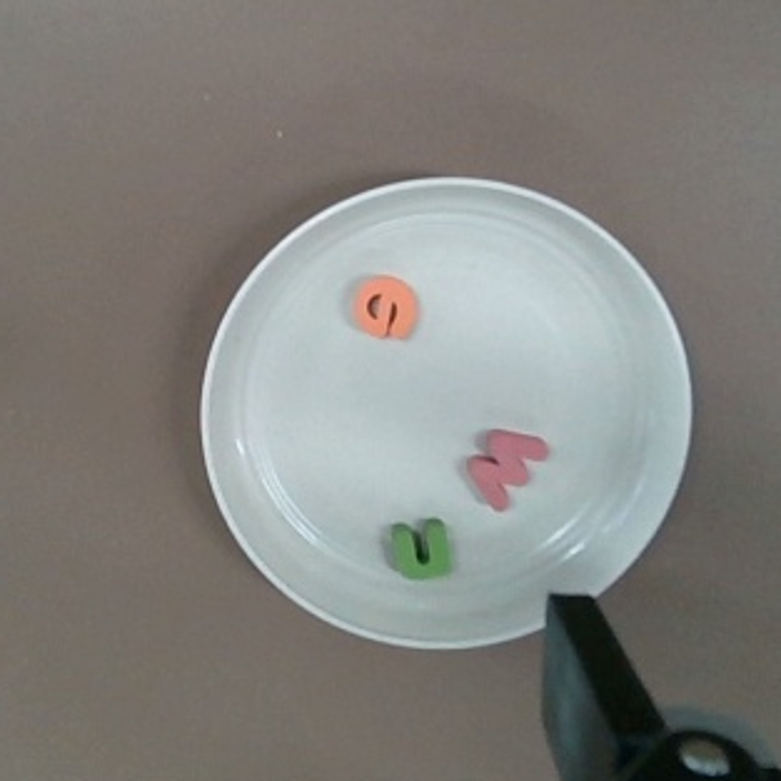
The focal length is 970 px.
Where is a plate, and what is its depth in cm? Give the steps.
Position in the image: (340, 427)
Opposite edges: (203, 412), (689, 412)
Size in pixels = 689 - 203 = 486 px
Actual size ≈ 19.9 cm
Depth = focal length * actual size / size in pixels = 970 * 19.9 / 486 = 39.7 cm
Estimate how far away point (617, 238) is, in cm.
40.2
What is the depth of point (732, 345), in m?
0.408
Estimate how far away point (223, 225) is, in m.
0.404
